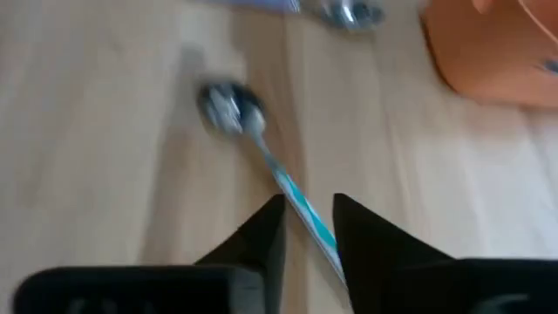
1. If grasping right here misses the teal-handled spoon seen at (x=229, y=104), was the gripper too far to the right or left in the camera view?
Right.
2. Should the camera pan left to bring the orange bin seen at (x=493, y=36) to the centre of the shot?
No.
